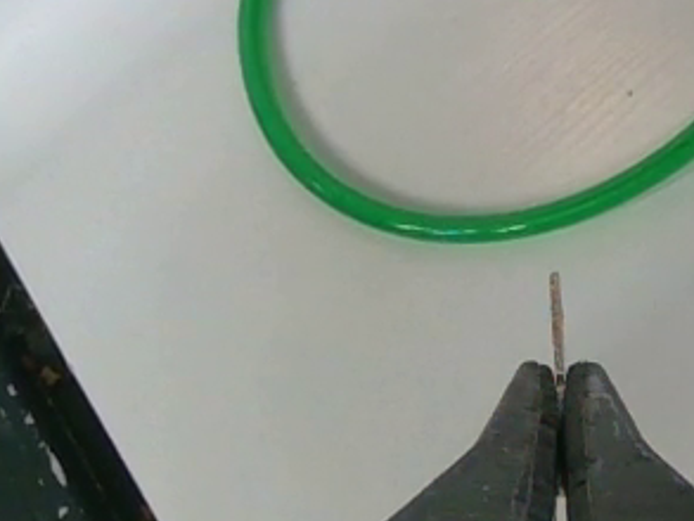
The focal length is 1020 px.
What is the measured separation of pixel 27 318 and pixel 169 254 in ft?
0.261

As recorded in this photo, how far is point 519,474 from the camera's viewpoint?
0.099 m

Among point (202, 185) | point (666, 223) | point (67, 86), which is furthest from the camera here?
point (67, 86)

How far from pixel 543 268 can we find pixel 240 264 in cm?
13.7

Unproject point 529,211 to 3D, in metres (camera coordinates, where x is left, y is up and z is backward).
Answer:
(-0.075, 0.020, -0.414)

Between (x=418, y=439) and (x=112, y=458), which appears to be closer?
(x=418, y=439)

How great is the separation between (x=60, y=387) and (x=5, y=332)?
42 millimetres

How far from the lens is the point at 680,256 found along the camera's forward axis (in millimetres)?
388

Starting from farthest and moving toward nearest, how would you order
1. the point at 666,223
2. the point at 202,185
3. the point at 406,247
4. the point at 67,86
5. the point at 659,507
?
the point at 67,86
the point at 202,185
the point at 406,247
the point at 666,223
the point at 659,507

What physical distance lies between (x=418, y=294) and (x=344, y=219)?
52 mm

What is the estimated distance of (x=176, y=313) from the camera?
1.545 feet

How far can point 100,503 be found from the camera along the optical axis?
45.7cm

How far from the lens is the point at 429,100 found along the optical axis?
18.22 inches

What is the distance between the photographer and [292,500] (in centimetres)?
41.6

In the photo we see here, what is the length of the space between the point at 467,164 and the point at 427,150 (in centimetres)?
2.1

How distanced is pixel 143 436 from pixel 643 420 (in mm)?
210

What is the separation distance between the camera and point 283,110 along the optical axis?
0.492m

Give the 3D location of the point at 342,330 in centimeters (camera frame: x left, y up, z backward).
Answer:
(0.0, -2.9, -43.6)

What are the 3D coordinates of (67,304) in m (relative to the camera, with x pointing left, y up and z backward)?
(0.122, -0.020, -0.495)

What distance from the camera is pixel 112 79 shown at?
539mm

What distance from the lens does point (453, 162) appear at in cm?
44.5

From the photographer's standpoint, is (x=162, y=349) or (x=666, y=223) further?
(x=162, y=349)
